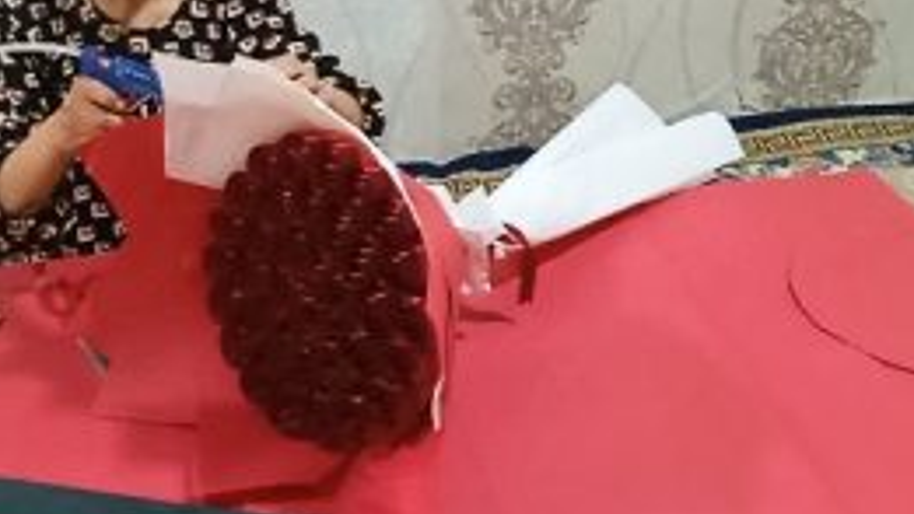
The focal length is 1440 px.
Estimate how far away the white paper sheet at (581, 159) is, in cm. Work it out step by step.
Opposite edges: (455, 224), (725, 116)
Physical size ≈ 24.6 cm
Size in the image = √((725 - 455)² + (224 - 116)²) = 291 px
Distance = focal length × physical size / size in the image = 1440 × 24.6 / 291 = 121.7 cm
